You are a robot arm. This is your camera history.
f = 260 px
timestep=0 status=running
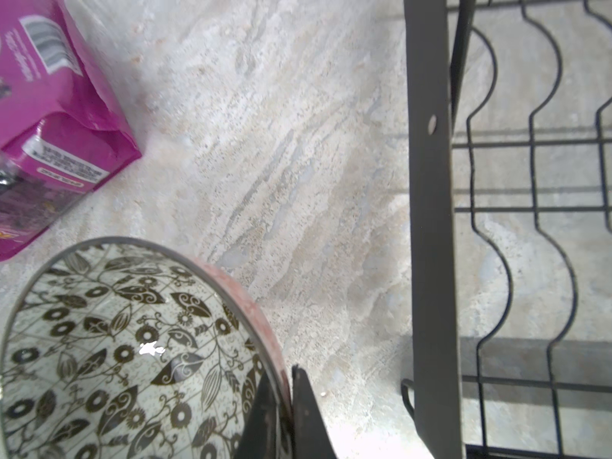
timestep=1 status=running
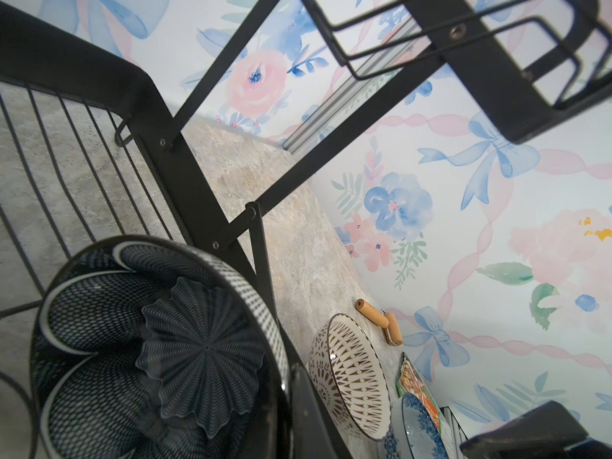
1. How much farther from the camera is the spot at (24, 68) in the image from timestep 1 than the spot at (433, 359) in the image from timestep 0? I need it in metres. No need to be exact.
0.04 metres
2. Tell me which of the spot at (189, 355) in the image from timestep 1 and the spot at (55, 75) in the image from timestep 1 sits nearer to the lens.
The spot at (189, 355) in the image from timestep 1
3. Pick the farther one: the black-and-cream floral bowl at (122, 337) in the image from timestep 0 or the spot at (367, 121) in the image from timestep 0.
The spot at (367, 121) in the image from timestep 0
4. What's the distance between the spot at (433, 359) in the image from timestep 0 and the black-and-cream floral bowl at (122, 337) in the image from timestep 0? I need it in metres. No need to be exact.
0.15 metres
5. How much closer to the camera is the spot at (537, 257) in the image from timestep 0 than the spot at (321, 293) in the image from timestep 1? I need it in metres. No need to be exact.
0.24 metres
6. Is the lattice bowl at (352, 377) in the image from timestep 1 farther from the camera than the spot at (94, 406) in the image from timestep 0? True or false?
True
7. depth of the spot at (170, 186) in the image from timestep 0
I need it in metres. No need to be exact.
0.20 metres
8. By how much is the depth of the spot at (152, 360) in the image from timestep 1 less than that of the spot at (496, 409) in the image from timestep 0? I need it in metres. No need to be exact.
0.05 metres
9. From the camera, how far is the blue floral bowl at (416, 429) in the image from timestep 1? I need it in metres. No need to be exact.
0.36 metres
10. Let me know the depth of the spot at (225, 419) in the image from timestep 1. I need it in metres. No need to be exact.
0.11 metres
